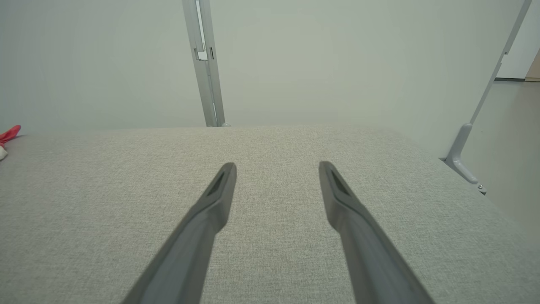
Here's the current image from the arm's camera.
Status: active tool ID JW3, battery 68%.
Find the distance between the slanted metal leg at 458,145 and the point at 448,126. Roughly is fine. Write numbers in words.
eleven centimetres
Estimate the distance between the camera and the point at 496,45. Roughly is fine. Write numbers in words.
sixty-five centimetres
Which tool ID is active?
Tool ID JW3
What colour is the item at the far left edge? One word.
Red
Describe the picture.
Two grey gripper fingers reach over a mostly empty, pale tabletop, with metal supports beyond it and a bit of something red at the left edge.
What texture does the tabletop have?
It has a fine, speckled, fabric-like texture.
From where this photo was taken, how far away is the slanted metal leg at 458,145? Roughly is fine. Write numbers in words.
eighty-four centimetres
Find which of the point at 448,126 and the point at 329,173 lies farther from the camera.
the point at 448,126
